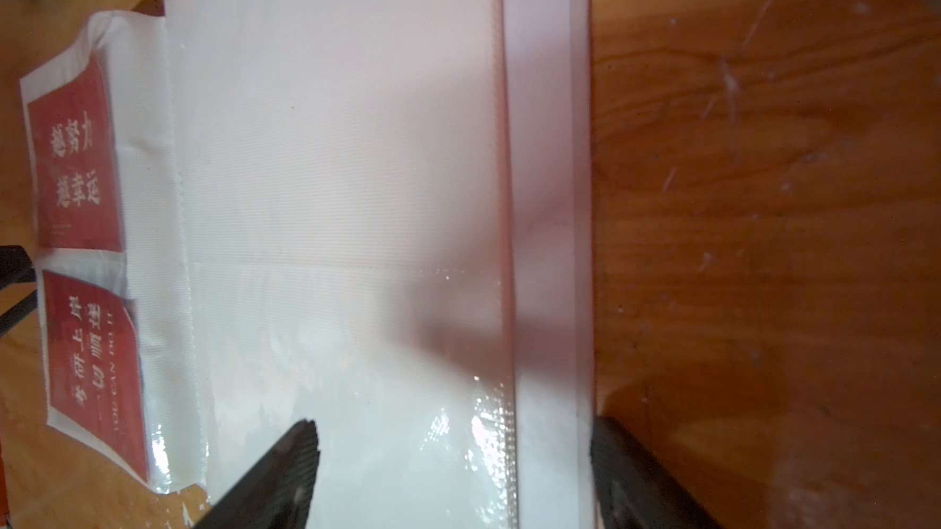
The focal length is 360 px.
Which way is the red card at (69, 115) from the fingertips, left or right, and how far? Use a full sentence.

Measured sideways from the fingers, the position of the red card at (69, 115) is 23.9cm to the left.

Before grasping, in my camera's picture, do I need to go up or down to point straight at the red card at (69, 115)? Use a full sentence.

Pointing the TCP at the red card at (69, 115) means moving it in the image up.

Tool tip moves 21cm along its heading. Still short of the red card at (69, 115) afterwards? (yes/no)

No

